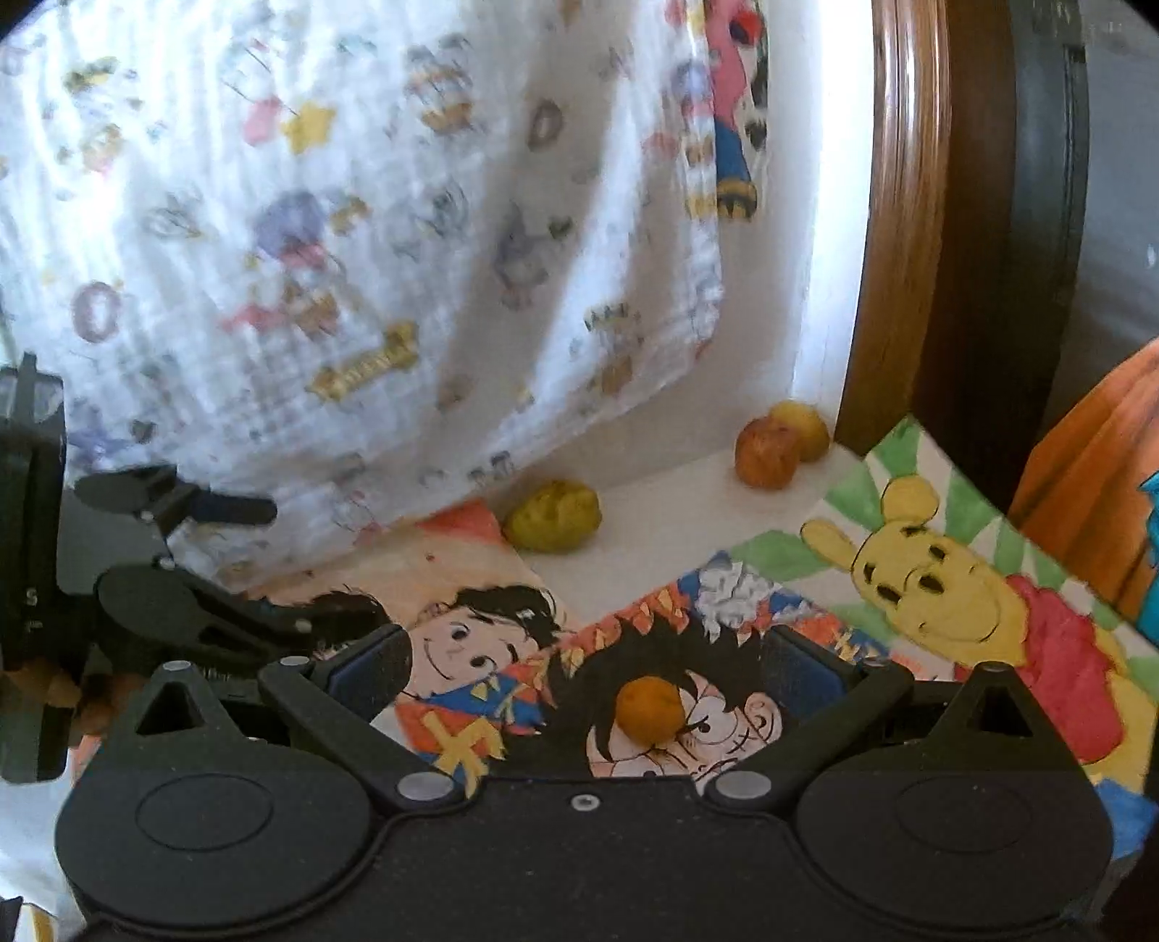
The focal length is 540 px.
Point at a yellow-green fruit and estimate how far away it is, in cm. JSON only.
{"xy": [555, 519], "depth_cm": 38.4}
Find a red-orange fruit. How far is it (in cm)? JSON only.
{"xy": [766, 455], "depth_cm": 45.8}
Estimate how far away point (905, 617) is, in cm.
33.8
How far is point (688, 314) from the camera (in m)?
0.405
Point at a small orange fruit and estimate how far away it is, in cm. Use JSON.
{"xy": [649, 711], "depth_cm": 26.5}
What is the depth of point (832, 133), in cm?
39.1
